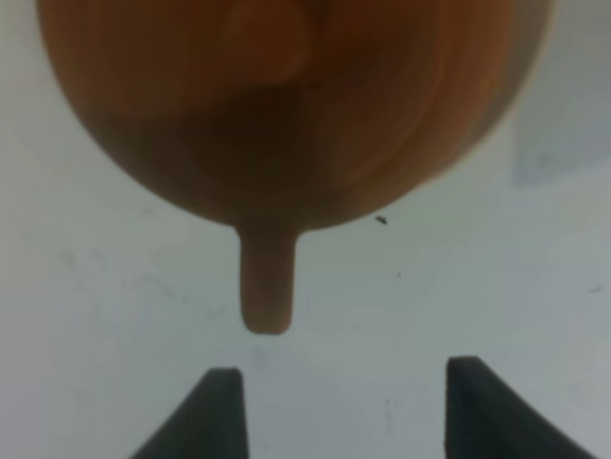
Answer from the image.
[request] From this vantage point, how far off is the surface at x=508, y=215?
A: 28.1 inches B: 7.1 inches C: 14.2 inches
[reply] B
[request] distance the surface at x=58, y=419 and the surface at x=372, y=302
A: 4.6 inches B: 7.0 inches
[reply] A
[request] How far is the surface at x=508, y=215 from the surface at x=609, y=24?
A: 1.1 inches B: 0.6 inches C: 2.1 inches
[reply] C
[request] Along the viewing direction, how far away is the surface at x=456, y=309?
A: 3.6 inches B: 16.8 inches C: 7.7 inches D: 1.6 inches
[reply] C
[request] Roughly how far is the surface at x=37, y=241 from the surface at x=456, y=309 in the actual scene?
A: 8.2 inches B: 5.0 inches C: 1.9 inches D: 3.1 inches
[reply] B
